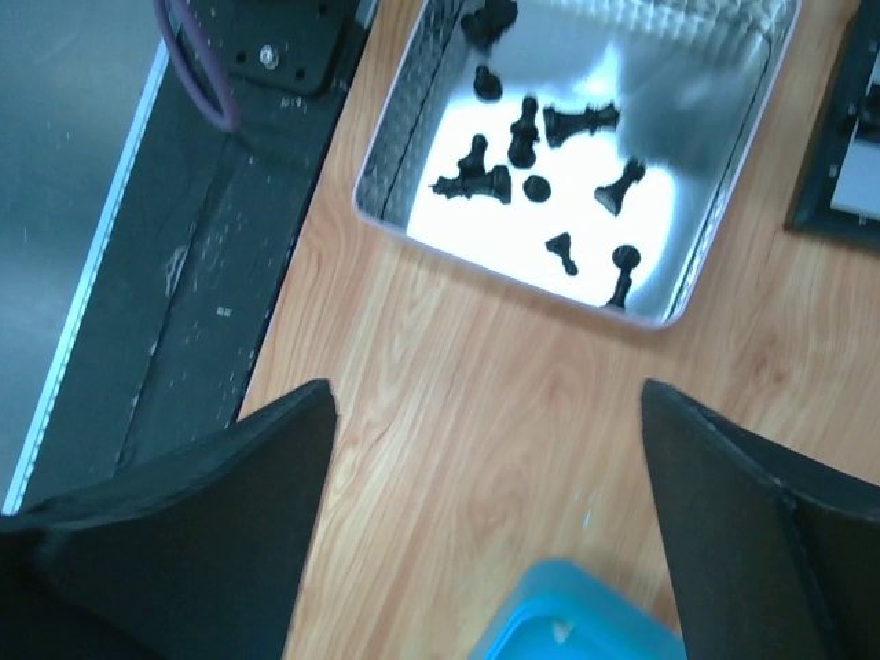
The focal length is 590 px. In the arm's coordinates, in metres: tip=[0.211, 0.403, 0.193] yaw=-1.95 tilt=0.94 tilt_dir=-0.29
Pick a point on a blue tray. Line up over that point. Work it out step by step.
Blue tray: pixel (556, 604)
Spot straight below the gripper: (518, 378)
Gap right in the picture ≈ 0.021 m
Gap up in the picture ≈ -0.100 m
Picture right, in the arm's axes = (cos(yaw), sin(yaw)) = (cos(-1.95), sin(-1.95)) = (-0.370, -0.929)
Picture up, in the arm's axes = (-sin(yaw), cos(yaw)) = (0.929, -0.370)
Move = gap right * picture right + gap up * picture up = 0.021 * (-0.370, -0.929) + (-0.100) * (0.929, -0.370) = (-0.101, 0.017) m
Goal = tip + move = (0.211, 0.403) + (-0.101, 0.017) = (0.110, 0.420) m
Distance to move = sqrt((-0.101)^2 + 0.017^2) = 0.102 m
Already lined up (within 0.02 m)? 0.102 >= 0.02, so no
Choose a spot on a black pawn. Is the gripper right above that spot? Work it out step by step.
Black pawn: pixel (608, 193)
Spot straight below the gripper: (518, 378)
Gap right in the picture ≈ 0.050 m
Gap up in the picture ≈ 0.099 m
Picture right, in the arm's axes = (cos(yaw), sin(yaw)) = (cos(-1.95), sin(-1.95)) = (-0.370, -0.929)
Picture up, in the arm's axes = (-sin(yaw), cos(yaw)) = (0.929, -0.370)
Move = gap right * picture right + gap up * picture up = 0.050 * (-0.370, -0.929) + 0.099 * (0.929, -0.370) = (0.073, -0.083) m
Goal = tip + move = (0.211, 0.403) + (0.073, -0.083) = (0.284, 0.320) m
Distance to move = sqrt(0.073^2 + (-0.083)^2) = 0.111 m
Lined up (within 0.02 m)? 0.111 >= 0.02, so no
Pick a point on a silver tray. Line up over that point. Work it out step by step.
Silver tray: pixel (677, 58)
Spot straight below the gripper: (518, 378)
Gap right in the picture ≈ 0.087 m
Gap up in the picture ≈ 0.173 m
Picture right, in the arm's axes = (cos(yaw), sin(yaw)) = (cos(-1.95), sin(-1.95)) = (-0.370, -0.929)
Picture up, in the arm's axes = (-sin(yaw), cos(yaw)) = (0.929, -0.370)
Move = gap right * picture right + gap up * picture up = 0.087 * (-0.370, -0.929) + 0.173 * (0.929, -0.370) = (0.129, -0.145) m
Goal = tip + move = (0.211, 0.403) + (0.129, -0.145) = (0.340, 0.258) m
Distance to move = sqrt(0.129^2 + (-0.145)^2) = 0.194 m
Already lined up (within 0.02 m)? 0.194 >= 0.02, so no
